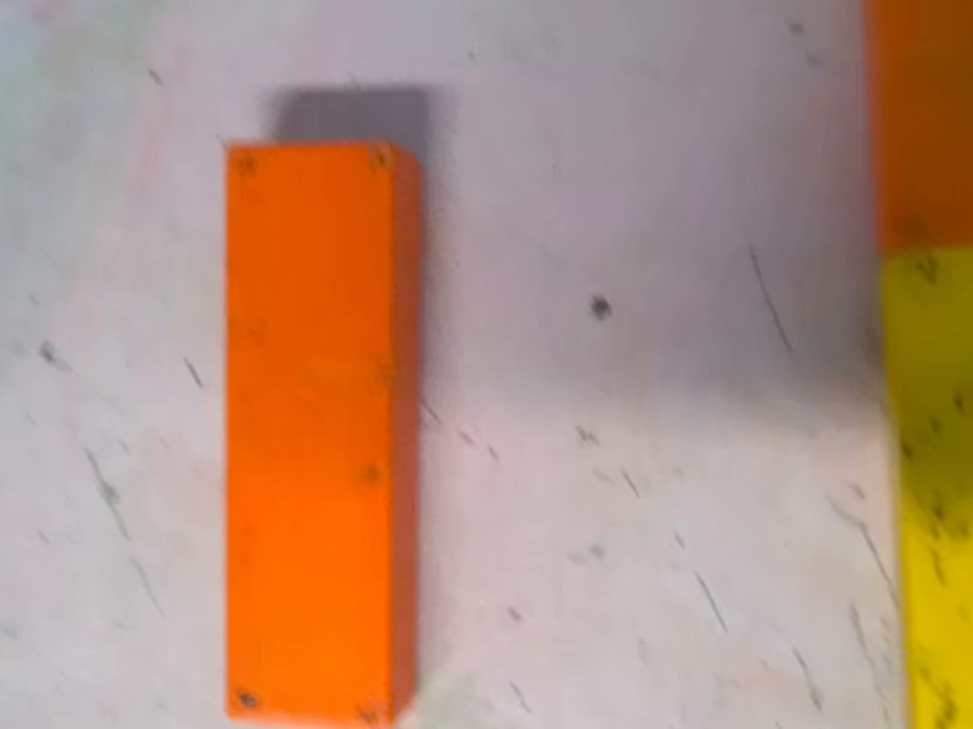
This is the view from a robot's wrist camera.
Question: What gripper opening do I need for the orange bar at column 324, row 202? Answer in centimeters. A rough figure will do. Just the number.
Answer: 3

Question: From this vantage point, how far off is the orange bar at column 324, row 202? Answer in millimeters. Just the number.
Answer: 164

